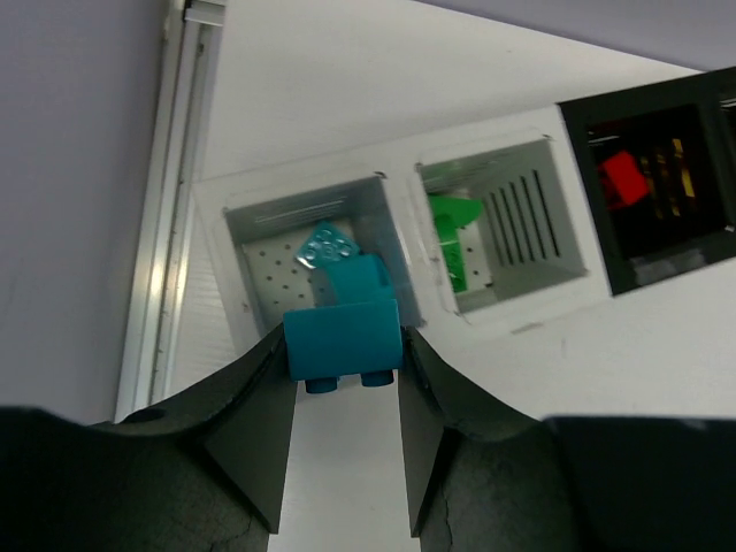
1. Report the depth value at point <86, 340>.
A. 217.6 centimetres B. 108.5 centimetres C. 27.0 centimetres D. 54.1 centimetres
C. 27.0 centimetres
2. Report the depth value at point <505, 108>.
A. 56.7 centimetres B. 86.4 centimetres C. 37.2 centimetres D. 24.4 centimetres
C. 37.2 centimetres
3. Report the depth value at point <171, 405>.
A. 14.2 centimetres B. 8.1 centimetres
B. 8.1 centimetres
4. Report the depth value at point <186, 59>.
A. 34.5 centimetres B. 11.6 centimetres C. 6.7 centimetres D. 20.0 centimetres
A. 34.5 centimetres
